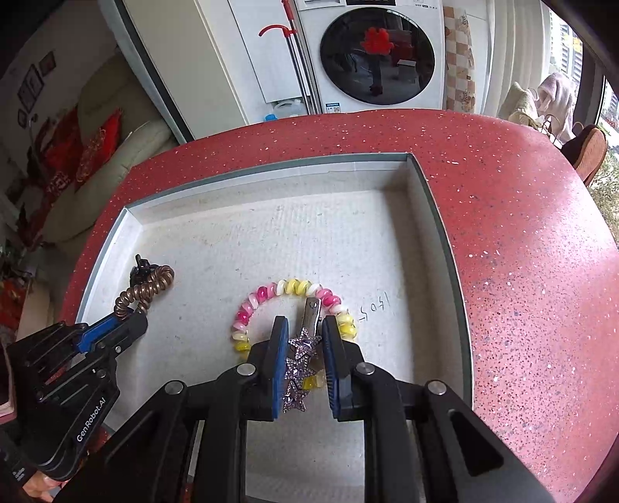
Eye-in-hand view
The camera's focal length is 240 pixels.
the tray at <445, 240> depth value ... 0.110m
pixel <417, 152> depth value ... 0.201m
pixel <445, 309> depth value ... 0.106m
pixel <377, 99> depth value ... 0.869m
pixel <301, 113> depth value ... 1.015m
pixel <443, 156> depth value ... 0.191m
